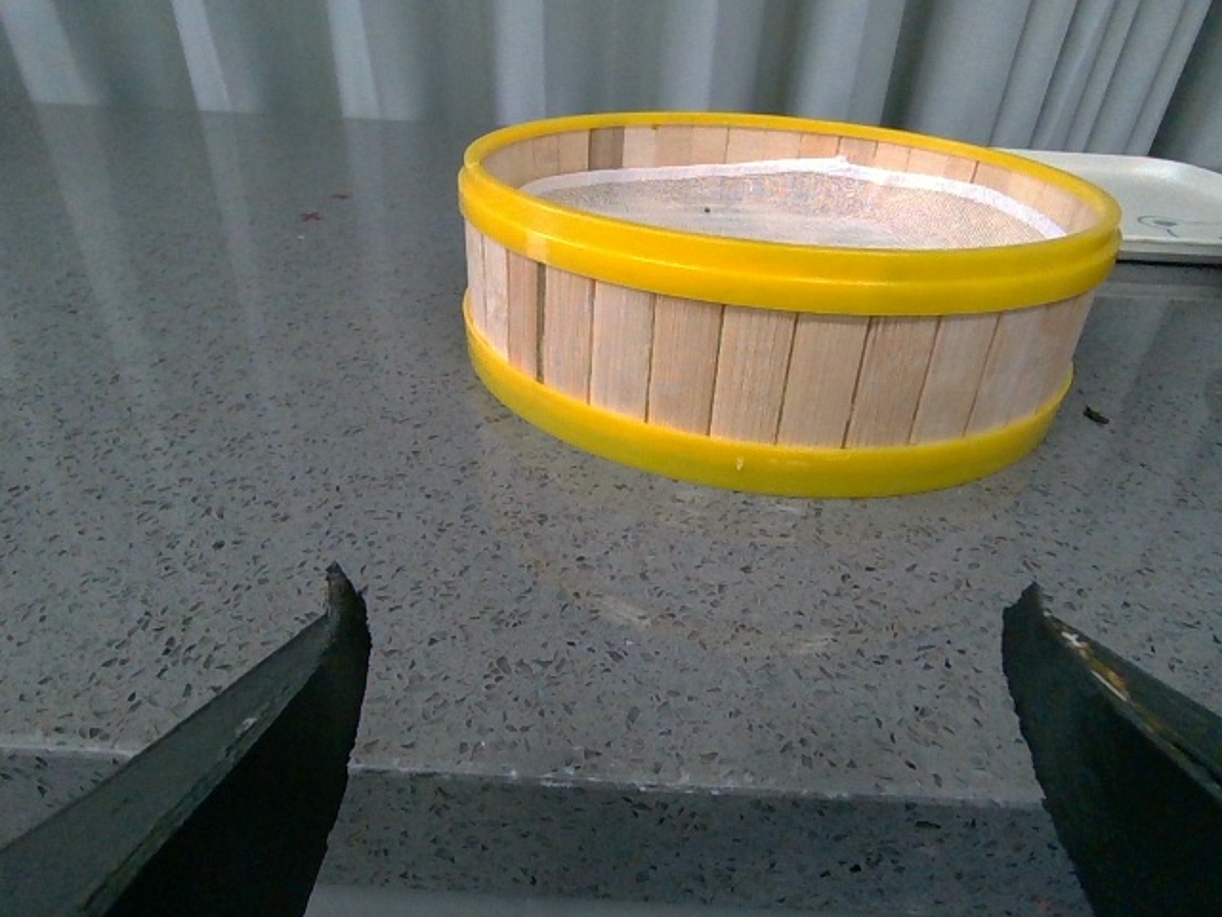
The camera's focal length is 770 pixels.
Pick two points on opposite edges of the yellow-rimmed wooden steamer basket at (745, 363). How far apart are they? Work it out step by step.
True span ≈ 18.4 cm
Edges: (469, 269), (1076, 339)
Span in the image = √((1076 − 469)² + (339 − 269)²) = 611 px
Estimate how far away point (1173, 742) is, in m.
0.074
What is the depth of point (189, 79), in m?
0.714
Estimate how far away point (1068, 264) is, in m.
0.198
